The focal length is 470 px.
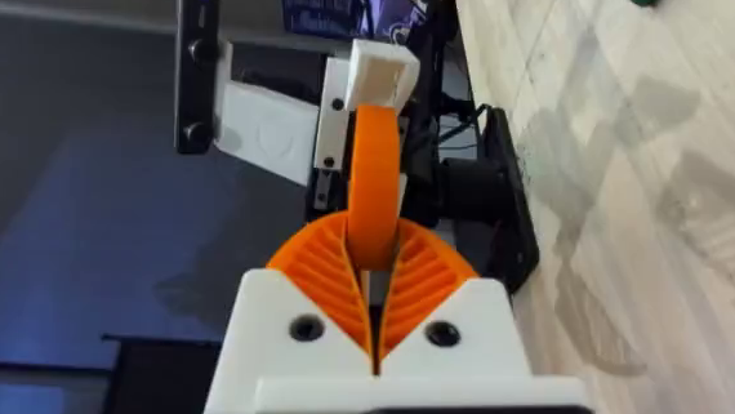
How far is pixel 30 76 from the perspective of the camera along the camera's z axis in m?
2.88

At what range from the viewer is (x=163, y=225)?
98.15 inches

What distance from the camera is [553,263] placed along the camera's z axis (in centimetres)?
38.4

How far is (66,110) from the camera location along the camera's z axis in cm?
278.9

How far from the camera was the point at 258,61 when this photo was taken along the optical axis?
3.43 m

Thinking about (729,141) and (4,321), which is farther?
(4,321)

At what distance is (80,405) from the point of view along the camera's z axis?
2.02 meters

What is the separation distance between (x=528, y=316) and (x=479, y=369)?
12.92 inches

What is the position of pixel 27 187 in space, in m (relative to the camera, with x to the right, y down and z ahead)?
(-1.805, -0.103, 2.485)

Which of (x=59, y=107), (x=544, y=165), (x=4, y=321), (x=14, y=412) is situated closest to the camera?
(x=544, y=165)

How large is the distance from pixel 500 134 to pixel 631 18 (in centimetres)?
19.8

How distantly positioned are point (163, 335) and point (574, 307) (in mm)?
2213

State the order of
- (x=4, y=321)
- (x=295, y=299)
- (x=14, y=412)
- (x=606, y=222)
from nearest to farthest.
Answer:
(x=295, y=299) → (x=606, y=222) → (x=14, y=412) → (x=4, y=321)

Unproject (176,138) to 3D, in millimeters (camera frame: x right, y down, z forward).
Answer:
(-155, -56, 380)

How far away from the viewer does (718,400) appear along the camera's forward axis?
217 millimetres

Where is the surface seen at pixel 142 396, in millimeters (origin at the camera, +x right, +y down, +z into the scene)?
(-830, 700, 1745)

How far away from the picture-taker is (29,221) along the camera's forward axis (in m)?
2.39

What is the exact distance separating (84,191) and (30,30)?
1.43 m

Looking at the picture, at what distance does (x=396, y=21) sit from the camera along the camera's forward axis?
41.98 inches

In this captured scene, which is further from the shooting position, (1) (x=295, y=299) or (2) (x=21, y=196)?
(2) (x=21, y=196)

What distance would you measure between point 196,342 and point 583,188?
6.156 ft

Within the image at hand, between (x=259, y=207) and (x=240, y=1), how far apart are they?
1629 mm
